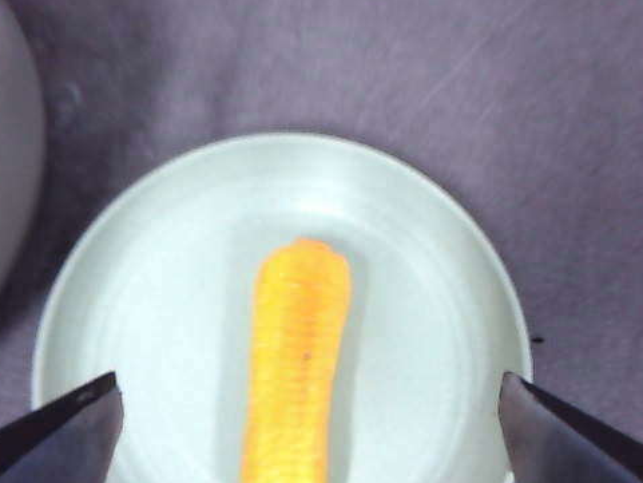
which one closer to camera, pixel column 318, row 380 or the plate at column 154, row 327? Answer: Pixel column 318, row 380
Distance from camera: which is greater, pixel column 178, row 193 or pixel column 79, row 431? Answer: Pixel column 178, row 193
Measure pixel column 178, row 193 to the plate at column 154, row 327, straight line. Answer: Around 60 mm
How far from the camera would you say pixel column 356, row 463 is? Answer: Around 250 mm
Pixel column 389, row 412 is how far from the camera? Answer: Around 256 mm
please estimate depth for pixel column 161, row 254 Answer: Around 269 mm
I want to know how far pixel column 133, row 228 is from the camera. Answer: Around 262 mm
